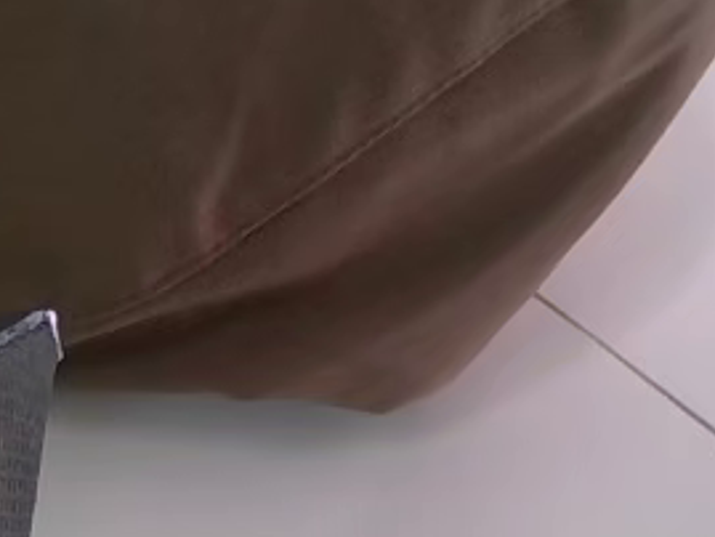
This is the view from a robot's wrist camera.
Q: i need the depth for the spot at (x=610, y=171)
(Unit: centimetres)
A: 20.7 cm
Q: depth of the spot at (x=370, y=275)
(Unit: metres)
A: 0.190 m
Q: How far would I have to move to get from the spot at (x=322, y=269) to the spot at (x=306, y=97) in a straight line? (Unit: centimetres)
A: 3.2 cm
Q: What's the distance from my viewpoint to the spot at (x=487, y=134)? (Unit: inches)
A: 7.2 in
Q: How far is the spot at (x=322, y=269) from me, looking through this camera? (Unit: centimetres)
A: 18.2 cm
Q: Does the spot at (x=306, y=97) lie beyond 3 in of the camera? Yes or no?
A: yes
